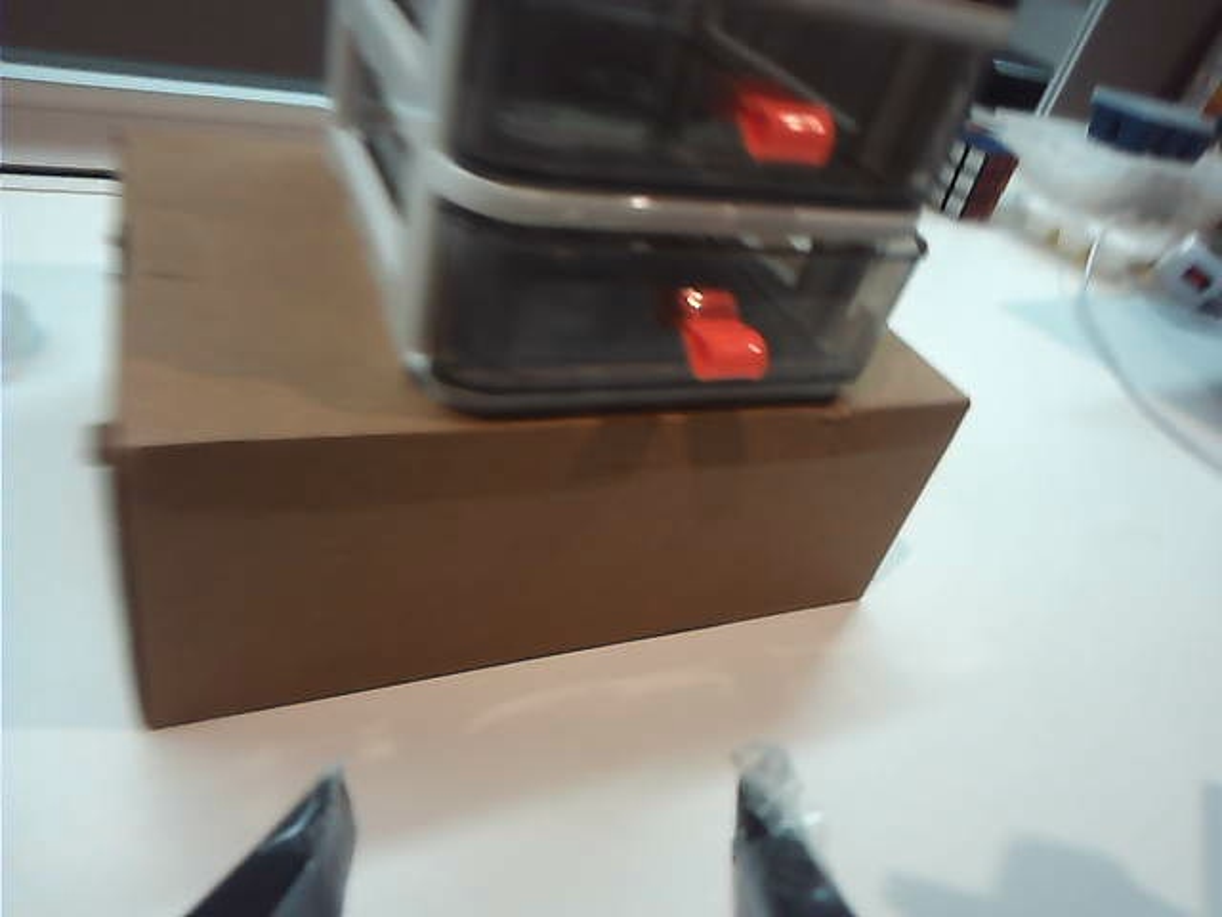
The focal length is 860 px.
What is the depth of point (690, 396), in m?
0.244
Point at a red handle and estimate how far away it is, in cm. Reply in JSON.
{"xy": [718, 344], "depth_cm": 22.0}
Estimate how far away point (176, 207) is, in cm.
27.5
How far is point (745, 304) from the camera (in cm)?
23.4
